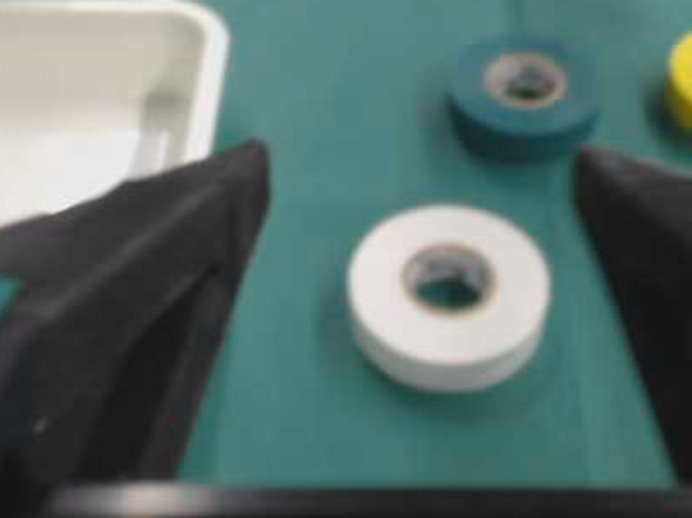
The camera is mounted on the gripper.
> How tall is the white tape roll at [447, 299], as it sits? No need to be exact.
It's 20 millimeters tall.
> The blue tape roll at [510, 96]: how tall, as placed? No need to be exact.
It's 19 millimeters tall.
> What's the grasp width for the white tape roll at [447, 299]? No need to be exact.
Somewhere near 74 millimeters.
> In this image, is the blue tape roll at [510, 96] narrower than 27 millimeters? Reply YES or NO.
NO
